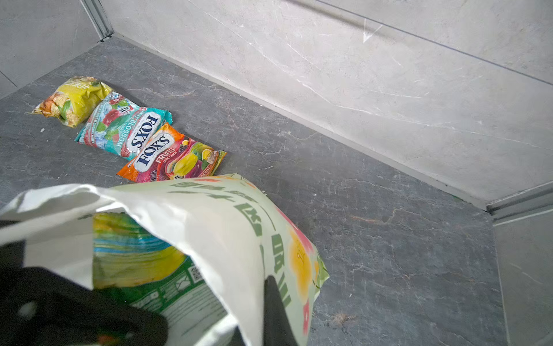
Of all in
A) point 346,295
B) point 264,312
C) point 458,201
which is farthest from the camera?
point 458,201

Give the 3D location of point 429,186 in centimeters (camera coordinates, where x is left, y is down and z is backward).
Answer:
(-37.3, 2.7, -44.3)

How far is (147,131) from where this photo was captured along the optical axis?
40.4 centimetres

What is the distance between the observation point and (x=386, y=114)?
409 mm

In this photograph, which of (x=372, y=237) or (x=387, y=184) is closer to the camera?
(x=372, y=237)

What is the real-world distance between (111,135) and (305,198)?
1.334ft

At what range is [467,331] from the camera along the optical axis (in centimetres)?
31.9

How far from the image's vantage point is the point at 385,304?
1.065 ft

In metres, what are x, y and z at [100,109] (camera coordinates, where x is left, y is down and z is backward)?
(0.350, -0.124, -0.408)

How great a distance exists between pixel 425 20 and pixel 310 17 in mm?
176

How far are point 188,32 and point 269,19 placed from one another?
237 millimetres

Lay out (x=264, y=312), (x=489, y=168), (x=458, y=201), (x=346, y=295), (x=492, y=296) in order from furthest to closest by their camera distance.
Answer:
(x=458, y=201)
(x=489, y=168)
(x=492, y=296)
(x=346, y=295)
(x=264, y=312)

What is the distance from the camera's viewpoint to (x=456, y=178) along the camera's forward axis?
441 mm

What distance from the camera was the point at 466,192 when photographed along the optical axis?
1.488 feet

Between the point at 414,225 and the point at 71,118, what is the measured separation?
0.721 meters

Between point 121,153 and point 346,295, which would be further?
point 121,153

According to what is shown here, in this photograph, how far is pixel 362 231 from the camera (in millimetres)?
378

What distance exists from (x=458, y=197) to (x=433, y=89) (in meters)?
0.262

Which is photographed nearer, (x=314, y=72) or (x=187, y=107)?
(x=314, y=72)

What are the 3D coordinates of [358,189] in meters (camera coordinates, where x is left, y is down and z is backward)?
(-0.201, 0.032, -0.421)

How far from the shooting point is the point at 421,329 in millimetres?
313

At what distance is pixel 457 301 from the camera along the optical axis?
0.338 metres

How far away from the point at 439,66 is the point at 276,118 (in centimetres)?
31.4
